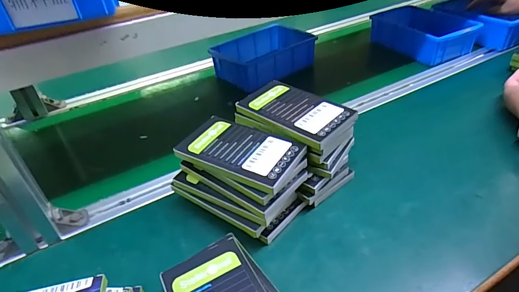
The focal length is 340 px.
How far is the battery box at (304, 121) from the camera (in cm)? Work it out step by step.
Edges: (248, 95), (341, 141)
Physical size ~ 13.0 cm
Apparent size = sqrt((341 - 248)**2 + (141 - 95)**2) = 104 px
Depth = focal length * physical size / apparent size = 340 * 13.0 / 104 = 42.5 cm
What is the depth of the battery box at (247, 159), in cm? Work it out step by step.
Edges: (180, 142), (291, 178)
Physical size ~ 13.4 cm
Apparent size = sqrt((291 - 180)**2 + (178 - 142)**2) = 117 px
Depth = focal length * physical size / apparent size = 340 * 13.4 / 117 = 38.9 cm
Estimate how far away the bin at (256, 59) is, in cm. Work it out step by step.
Edges: (215, 74), (317, 37)
Physical size ~ 22.6 cm
Apparent size = sqrt((317 - 215)**2 + (74 - 37)**2) = 109 px
Depth = focal length * physical size / apparent size = 340 * 22.6 / 109 = 70.5 cm
